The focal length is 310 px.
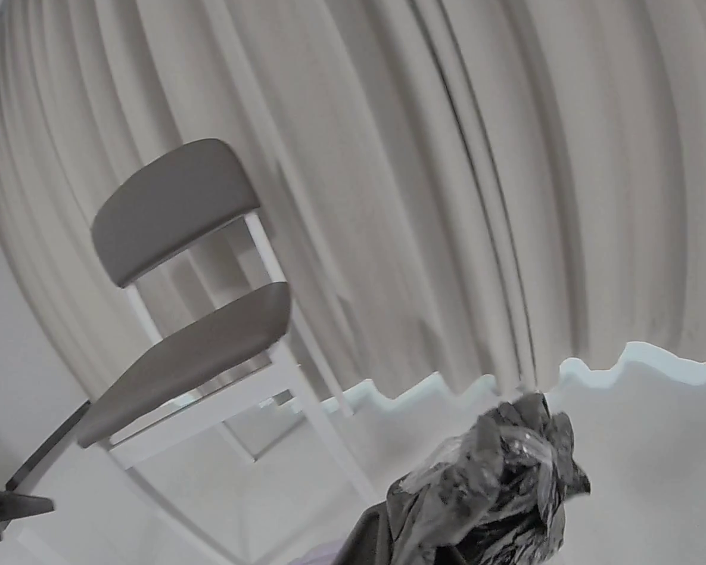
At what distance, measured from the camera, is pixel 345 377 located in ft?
3.029

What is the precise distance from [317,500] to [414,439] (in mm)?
270

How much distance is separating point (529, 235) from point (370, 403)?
0.625m

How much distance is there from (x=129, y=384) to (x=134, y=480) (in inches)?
6.02

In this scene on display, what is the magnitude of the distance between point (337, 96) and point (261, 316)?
1.477 ft

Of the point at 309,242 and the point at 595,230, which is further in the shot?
the point at 309,242

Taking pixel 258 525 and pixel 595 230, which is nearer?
pixel 595 230

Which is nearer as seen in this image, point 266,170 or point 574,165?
point 574,165

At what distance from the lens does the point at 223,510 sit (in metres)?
0.651

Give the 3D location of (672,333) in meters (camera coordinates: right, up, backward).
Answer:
(0.702, -0.073, -0.461)

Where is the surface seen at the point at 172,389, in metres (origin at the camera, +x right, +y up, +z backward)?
(-0.229, -0.122, -0.344)

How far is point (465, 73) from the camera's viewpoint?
45.5 cm

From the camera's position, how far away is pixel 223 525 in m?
0.600

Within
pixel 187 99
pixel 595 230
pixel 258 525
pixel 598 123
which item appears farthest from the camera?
pixel 187 99

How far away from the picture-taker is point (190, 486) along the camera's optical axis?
793 mm

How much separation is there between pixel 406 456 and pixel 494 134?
66.1 cm

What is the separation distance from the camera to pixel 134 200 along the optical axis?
0.631 m

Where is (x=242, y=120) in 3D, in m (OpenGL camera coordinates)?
(-0.281, 0.415, -0.750)

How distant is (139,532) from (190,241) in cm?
88.6

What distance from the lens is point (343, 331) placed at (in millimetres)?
903

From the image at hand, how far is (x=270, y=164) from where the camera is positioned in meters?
0.786

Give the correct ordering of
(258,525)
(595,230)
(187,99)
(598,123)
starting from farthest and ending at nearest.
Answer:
(187,99)
(258,525)
(595,230)
(598,123)

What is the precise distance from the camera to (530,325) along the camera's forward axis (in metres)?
0.546
